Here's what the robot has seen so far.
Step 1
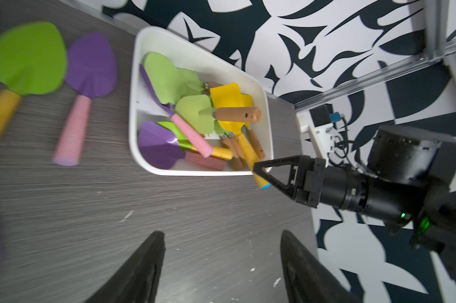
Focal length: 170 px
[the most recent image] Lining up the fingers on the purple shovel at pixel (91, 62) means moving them 21 cm left and 8 cm up.
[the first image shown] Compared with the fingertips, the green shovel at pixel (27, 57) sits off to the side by 27 cm left.
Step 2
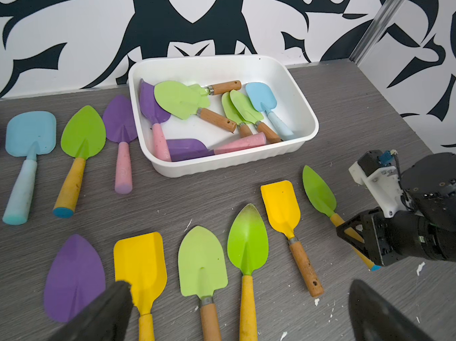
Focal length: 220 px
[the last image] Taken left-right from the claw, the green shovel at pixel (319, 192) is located 17 cm right.
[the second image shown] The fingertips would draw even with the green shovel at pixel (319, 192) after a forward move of 32 cm.
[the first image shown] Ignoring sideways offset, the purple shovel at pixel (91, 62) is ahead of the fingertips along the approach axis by 25 cm.
